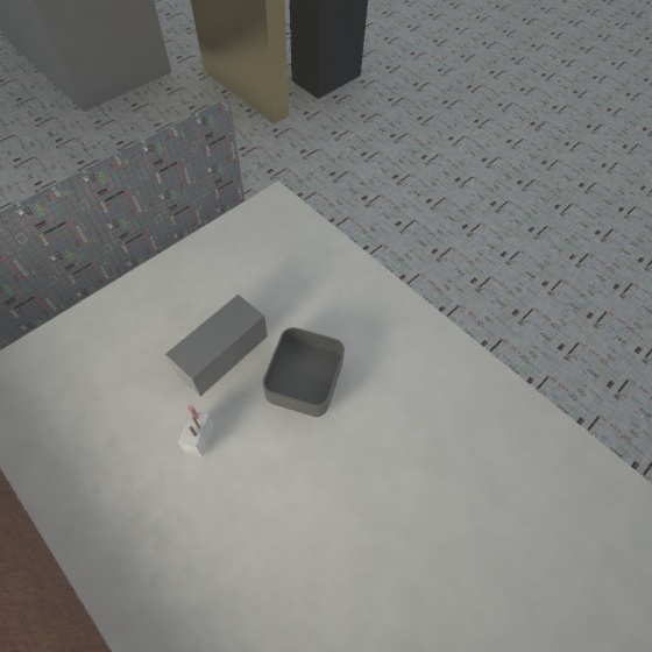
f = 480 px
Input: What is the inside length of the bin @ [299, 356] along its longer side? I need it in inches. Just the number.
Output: 5.6
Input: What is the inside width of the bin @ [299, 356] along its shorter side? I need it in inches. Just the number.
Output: 4.9
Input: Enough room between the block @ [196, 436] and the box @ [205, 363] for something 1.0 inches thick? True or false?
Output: true
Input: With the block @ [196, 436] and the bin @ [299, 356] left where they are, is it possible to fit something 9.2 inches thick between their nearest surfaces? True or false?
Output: false
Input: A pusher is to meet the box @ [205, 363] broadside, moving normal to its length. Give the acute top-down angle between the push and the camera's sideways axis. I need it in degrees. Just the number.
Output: 38
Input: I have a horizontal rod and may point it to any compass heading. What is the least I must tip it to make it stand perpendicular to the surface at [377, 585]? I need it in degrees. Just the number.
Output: 90
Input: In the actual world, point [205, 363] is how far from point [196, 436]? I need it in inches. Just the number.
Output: 5.2
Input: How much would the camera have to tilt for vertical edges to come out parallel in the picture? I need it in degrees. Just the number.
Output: 59
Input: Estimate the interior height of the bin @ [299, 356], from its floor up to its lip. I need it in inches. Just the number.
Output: 2.1
